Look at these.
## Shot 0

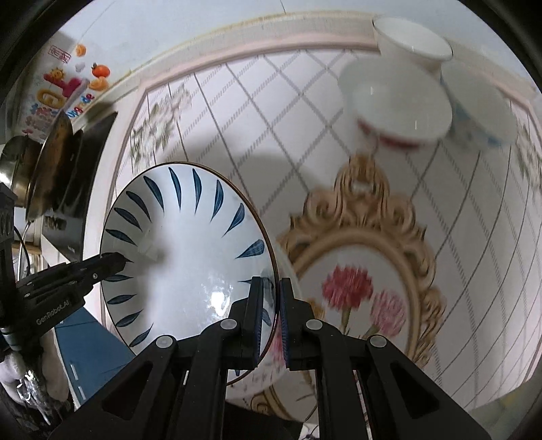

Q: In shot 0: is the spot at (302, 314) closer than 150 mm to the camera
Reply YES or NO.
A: YES
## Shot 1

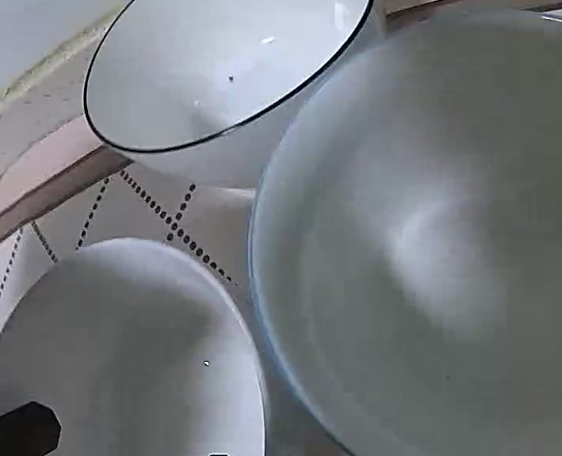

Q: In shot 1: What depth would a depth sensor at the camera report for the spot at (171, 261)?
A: 134 mm
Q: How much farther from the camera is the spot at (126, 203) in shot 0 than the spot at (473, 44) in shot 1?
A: 47 mm
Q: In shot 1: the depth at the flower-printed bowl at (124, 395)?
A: 160 mm
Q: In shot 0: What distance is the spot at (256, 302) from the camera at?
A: 92 mm
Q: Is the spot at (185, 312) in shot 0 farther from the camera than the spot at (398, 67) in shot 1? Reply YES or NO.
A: YES
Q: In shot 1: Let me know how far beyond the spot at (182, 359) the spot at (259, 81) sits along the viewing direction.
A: 44 mm
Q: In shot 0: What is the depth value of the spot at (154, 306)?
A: 171 mm
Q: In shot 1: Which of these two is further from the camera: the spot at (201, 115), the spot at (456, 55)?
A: the spot at (201, 115)
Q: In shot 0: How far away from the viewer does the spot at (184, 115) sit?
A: 270 mm
